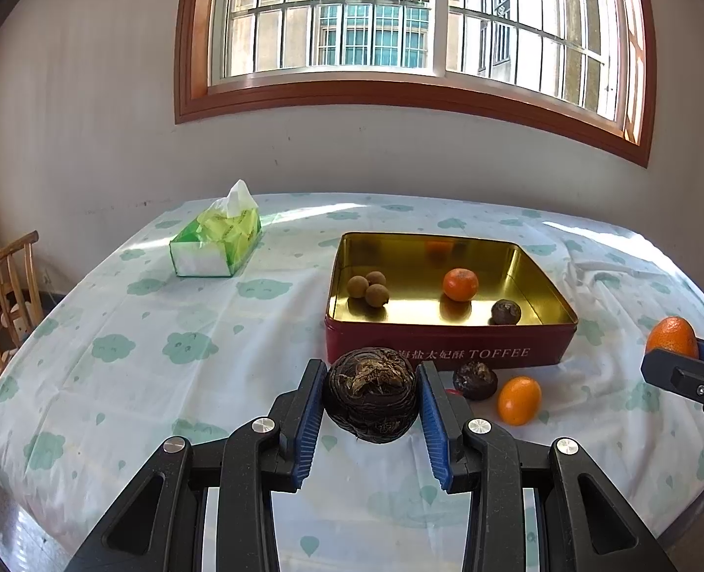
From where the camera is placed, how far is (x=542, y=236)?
19.63 inches

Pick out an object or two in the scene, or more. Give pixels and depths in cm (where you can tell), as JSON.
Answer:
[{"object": "flowered cloth", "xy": [123, 350], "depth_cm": 25.5}, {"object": "small mandarin", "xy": [460, 284], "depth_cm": 32.1}, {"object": "dark brown water chestnut", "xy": [371, 394]}, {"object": "kumquat", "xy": [519, 399], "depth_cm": 18.7}, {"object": "green tissue pack", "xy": [216, 242], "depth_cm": 35.6}, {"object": "red toffee tin", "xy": [450, 350], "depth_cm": 23.5}]

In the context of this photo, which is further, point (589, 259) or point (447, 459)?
point (589, 259)

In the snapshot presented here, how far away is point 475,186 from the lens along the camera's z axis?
0.76m

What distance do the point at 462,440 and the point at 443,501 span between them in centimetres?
12.7

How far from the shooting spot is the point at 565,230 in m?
0.56

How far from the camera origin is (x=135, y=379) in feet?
0.74

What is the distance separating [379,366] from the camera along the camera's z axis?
4.20 inches

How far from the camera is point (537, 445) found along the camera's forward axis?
0.07 metres

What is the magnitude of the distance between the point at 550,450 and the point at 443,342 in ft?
0.56

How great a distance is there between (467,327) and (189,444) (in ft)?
0.68

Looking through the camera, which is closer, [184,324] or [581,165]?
[184,324]

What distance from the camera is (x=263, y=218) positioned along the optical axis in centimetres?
55.7

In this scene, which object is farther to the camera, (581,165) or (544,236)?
(581,165)

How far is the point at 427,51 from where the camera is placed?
712 millimetres

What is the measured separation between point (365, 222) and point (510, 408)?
0.42 m

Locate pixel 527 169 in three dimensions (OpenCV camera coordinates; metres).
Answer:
(0.490, -0.332, 0.708)

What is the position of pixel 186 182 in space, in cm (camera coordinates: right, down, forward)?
(-52.3, -32.3, 81.2)
